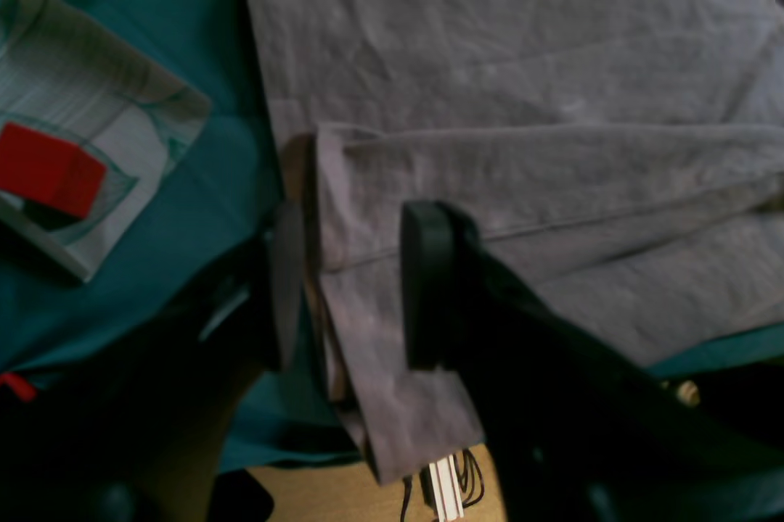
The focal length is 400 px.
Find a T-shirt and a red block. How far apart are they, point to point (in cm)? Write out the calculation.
T-shirt: pixel (546, 109), depth: about 22.8 cm
Red block: pixel (46, 170), depth: about 17.2 cm
Gap in the image plane: about 25.0 cm
Depth gap = 22.8 - 17.2 = 5.6 cm
Straight-line distance = sqrt(gap in the image plane^2 + depth gap^2) = sqrt(25.0^2 + 5.6^2) = 25.6 cm
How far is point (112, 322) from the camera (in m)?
0.196
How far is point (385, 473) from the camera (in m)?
0.178
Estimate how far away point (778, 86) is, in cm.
24.6
